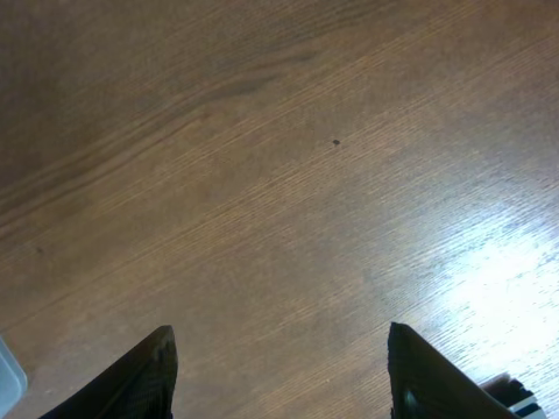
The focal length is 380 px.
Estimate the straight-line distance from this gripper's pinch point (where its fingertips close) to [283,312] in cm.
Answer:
22.4

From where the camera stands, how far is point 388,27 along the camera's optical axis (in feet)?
0.983

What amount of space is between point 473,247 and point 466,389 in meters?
0.278

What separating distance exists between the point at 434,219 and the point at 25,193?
33.6 centimetres

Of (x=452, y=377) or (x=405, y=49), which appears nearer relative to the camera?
(x=452, y=377)

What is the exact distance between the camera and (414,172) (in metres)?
0.306

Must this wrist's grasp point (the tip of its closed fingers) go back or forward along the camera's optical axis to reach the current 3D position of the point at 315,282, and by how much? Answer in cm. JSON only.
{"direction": "forward", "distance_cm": 21.6}

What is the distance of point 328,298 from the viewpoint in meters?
0.312

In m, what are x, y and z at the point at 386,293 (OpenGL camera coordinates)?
(0.088, -0.069, -0.312)

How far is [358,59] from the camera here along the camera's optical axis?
0.987 feet

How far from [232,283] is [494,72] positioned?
0.271 meters

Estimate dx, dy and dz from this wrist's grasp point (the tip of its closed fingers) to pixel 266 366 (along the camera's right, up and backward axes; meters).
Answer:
(-0.010, -0.096, -0.221)

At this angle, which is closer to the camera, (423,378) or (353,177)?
(423,378)

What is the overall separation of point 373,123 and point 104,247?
9.50 inches

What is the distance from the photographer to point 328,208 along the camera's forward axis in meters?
0.308

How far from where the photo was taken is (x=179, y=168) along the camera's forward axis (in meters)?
0.305

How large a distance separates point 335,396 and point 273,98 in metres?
0.252

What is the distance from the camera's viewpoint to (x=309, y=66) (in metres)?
0.301

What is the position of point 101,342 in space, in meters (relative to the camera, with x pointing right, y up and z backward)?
(-0.149, -0.112, -0.313)

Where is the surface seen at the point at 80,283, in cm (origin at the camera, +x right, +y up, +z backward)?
(-16.5, -6.1, -31.0)

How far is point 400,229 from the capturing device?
12.17 inches

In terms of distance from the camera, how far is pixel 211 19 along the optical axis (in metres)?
0.298

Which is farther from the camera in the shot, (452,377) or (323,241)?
(323,241)

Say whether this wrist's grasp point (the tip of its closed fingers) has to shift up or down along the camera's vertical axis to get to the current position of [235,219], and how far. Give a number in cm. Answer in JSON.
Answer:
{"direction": "up", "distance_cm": 2.6}

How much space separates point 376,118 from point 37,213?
28.7 centimetres
